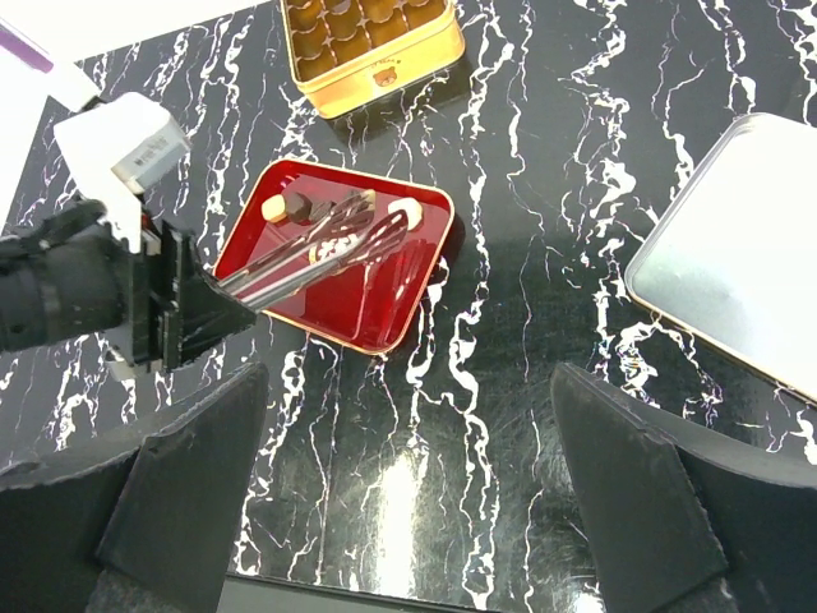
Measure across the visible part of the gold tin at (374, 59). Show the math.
True span ≈ 18.4 cm
Endpoints: (290, 59), (457, 59)
Span in pixels = 457 - 290 = 167 px
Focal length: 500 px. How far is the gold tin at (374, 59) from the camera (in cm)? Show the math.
Distance from the camera = focal length × true span / span in pixels = 500 × 18.4 / 167 = 55.1 cm
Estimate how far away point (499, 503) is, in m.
0.388
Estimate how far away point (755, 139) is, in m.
0.401
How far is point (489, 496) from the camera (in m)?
0.392
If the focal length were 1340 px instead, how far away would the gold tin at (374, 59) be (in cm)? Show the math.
Distance from the camera = focal length × true span / span in pixels = 1340 × 18.4 / 167 = 147.6 cm
